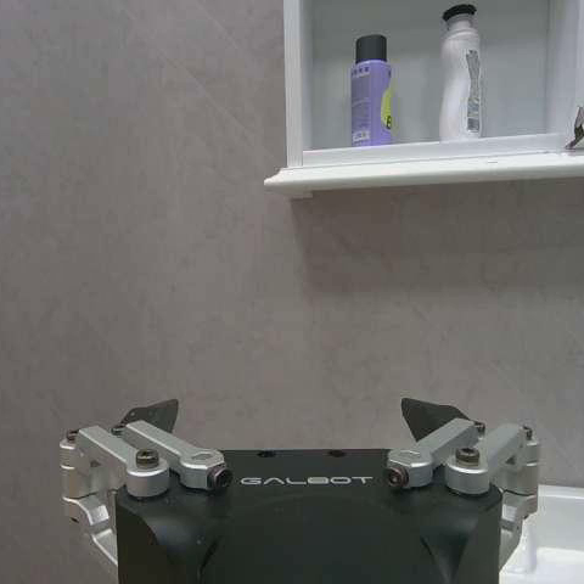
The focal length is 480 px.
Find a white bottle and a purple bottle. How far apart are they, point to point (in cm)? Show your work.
White bottle: pixel (460, 74), depth ≈ 43.2 cm
Purple bottle: pixel (372, 90), depth ≈ 44.6 cm
Difference across the image ≈ 7.7 cm
Depth difference = 44.6 − 43.2 = 1.4 cm
Total distance = √(difference across the image² + depth difference²) = √(7.7² + 1.4²) = 7.8 cm
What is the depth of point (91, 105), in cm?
58.8
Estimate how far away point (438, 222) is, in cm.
58.0
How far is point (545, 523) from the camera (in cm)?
56.8
